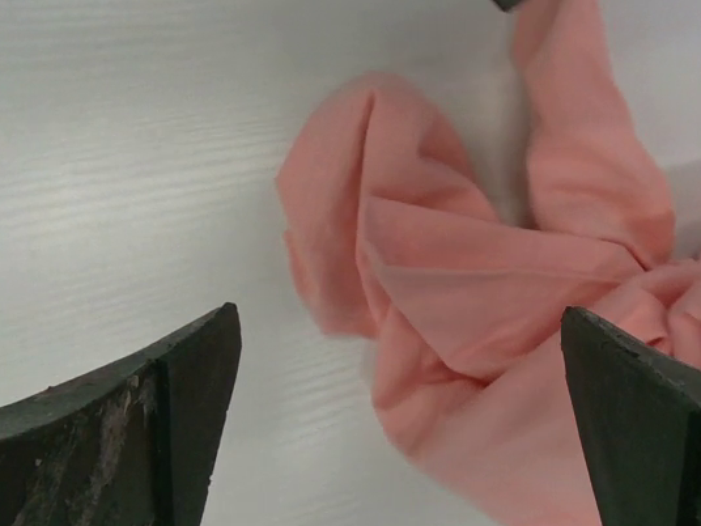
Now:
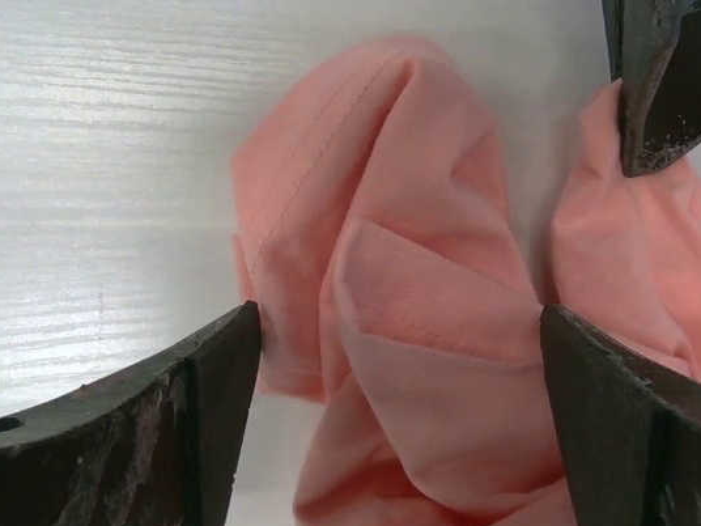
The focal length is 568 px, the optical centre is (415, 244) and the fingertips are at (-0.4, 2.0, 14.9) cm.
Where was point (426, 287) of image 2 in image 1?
[427, 232]
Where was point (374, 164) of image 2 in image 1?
[367, 162]
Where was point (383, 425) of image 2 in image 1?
[419, 330]
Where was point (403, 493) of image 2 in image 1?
[446, 378]
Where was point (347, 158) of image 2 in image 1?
[348, 163]
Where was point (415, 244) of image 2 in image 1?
[410, 205]
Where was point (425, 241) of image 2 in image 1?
[417, 201]
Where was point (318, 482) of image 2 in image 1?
[384, 385]
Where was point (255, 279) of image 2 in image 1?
[303, 257]
